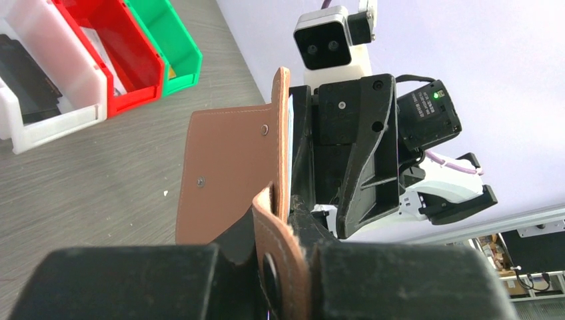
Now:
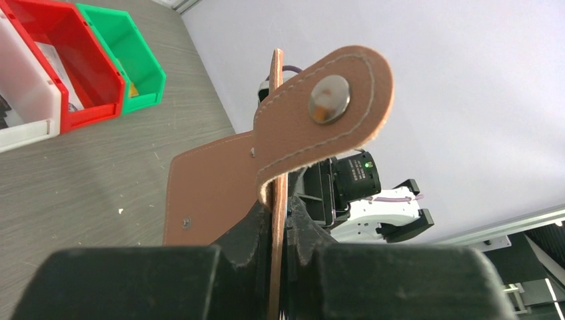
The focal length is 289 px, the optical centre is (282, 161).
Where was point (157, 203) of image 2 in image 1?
hidden
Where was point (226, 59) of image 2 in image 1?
[259, 35]
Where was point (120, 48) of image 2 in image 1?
[157, 29]
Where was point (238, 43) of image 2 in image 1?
[271, 17]
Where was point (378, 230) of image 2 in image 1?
[421, 210]
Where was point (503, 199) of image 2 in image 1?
[564, 179]
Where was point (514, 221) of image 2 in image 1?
out of view
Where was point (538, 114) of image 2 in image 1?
out of view
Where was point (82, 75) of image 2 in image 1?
[123, 58]
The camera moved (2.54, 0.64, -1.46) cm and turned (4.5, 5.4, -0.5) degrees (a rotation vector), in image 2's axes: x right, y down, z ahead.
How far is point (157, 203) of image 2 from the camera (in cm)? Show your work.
Match in image 1: hidden, so can't triangulate
Depth ≈ 55.0 cm
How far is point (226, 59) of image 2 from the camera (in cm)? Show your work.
Match in image 1: (259, 35)
Lens distortion: small
Corrected for the turn = (259, 35) rotated by (-4.5, -5.4, 0.5) degrees = (233, 60)
Disparity in x = 233 − 226 = 7 px, too small to triangulate
Depth ≈ 93.2 cm
